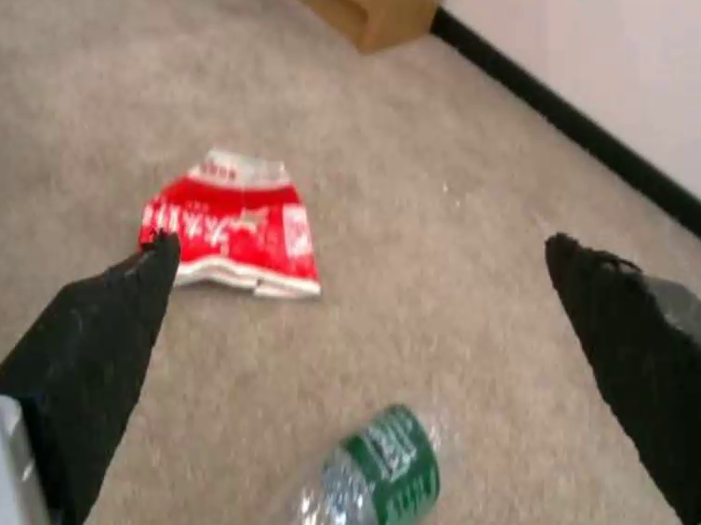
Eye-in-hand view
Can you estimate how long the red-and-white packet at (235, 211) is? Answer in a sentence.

The longest measurement of the red-and-white packet at (235, 211) is around 0.148 metres.

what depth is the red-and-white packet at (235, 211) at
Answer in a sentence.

From the look of it, the red-and-white packet at (235, 211) is 0.412 metres from the camera.

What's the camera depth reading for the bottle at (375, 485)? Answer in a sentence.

The z-distance from the camera to the bottle at (375, 485) is 0.262 metres.

